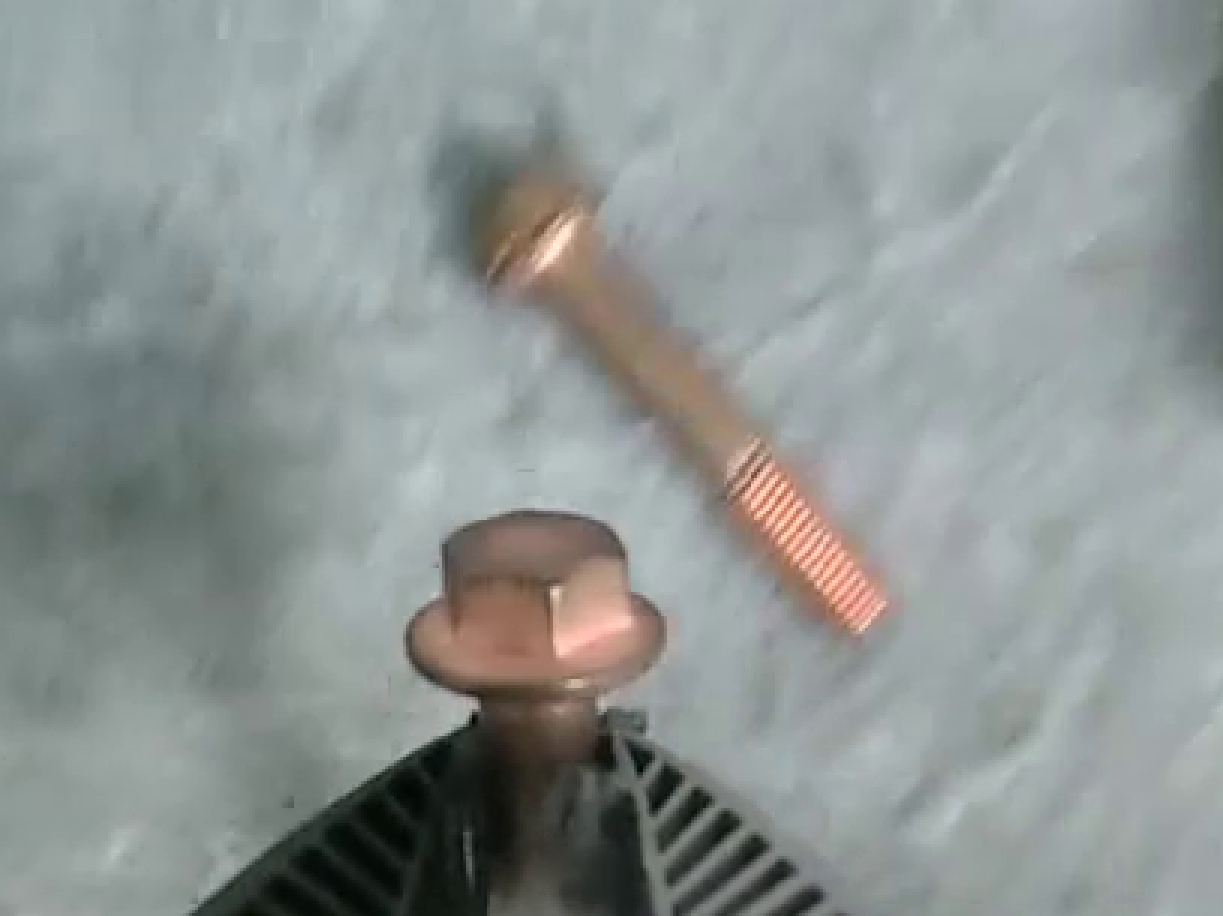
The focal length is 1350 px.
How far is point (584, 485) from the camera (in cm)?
18.8
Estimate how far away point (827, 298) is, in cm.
18.9
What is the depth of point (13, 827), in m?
0.184
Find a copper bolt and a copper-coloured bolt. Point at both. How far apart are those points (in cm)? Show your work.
Copper bolt: at (545, 253), depth ≈ 17.5 cm
Copper-coloured bolt: at (539, 626), depth ≈ 10.6 cm
Difference in the image plane ≈ 4.5 cm
Depth difference = 17.5 − 10.6 = 6.9 cm
Distance = √(difference in the image plane² + depth difference²) = √(4.5² + 6.9²) = 8.2 cm
